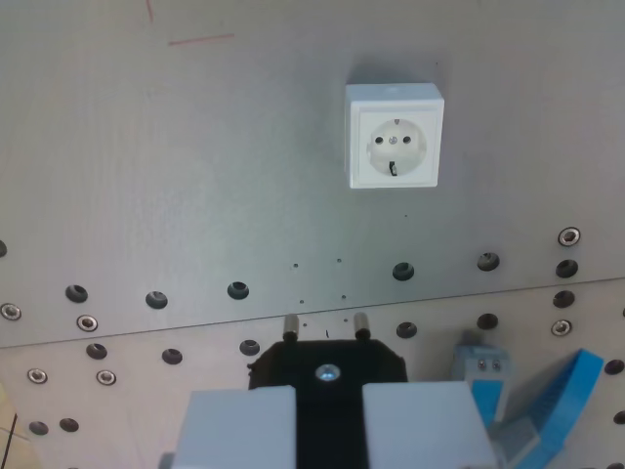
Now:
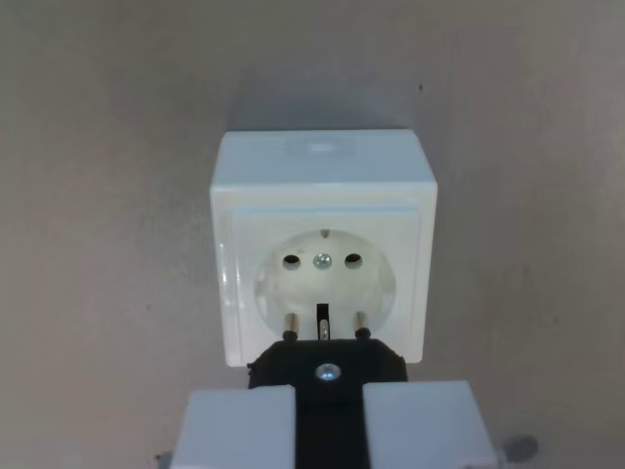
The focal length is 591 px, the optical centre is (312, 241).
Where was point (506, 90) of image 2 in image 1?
[477, 63]
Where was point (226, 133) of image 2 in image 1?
[346, 84]
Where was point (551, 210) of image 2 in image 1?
[501, 122]
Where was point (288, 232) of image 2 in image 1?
[382, 119]
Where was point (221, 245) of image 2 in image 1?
[353, 125]
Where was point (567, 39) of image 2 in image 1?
[504, 39]
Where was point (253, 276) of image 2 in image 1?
[366, 140]
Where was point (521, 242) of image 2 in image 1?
[487, 140]
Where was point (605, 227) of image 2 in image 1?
[528, 131]
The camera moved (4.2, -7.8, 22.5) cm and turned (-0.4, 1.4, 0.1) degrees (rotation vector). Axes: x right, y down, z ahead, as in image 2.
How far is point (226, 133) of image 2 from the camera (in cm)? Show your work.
Match in image 1: (346, 84)
Lens distortion: small
Without the rotation = (346, 84) rotated by (0.4, -1.4, -0.1) degrees = (331, 80)
Disparity in x = 331 - 226 = 105 px
Pixels from centre = 331 - 312 = 19 px
Depth = (focal length · move right - pixels from centre · move ahead) / disparity = (591 · 4.2 - 19 · 22.5) / 105 = (2482.2 - 427.5) / 105 = 2054.7 / 105 = 19.6 cm
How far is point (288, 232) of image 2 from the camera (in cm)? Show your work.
Match in image 1: (382, 119)
Lens distortion: small
Without the rotation = (382, 119) rotated by (0.4, -1.4, -0.1) degrees = (367, 115)
Disparity in y = 115 - 232 = -117 px
Pixels from centre = 115 - 241 = -126 px
Depth = (focal length · move down - pixels from centre · move ahead) / disparity = (591 · (-7.8) - (-126) · 22.5) / (-117) = (-4609.8 - (-2835)) / (-117) = -1774.8 / (-117) = 15.2 cm
